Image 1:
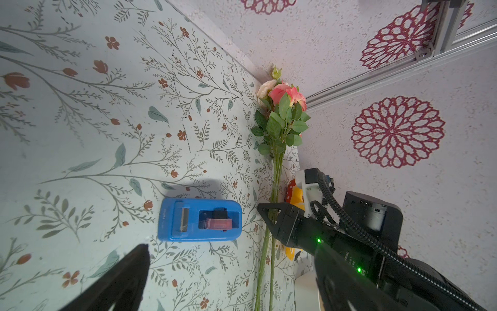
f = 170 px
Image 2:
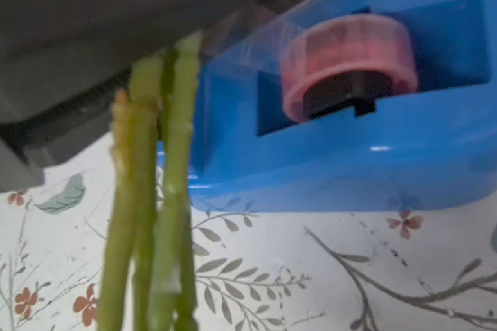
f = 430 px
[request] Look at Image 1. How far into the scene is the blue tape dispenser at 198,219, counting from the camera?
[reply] Roughly 0.241 m
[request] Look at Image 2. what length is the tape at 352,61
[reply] Roughly 0.034 m
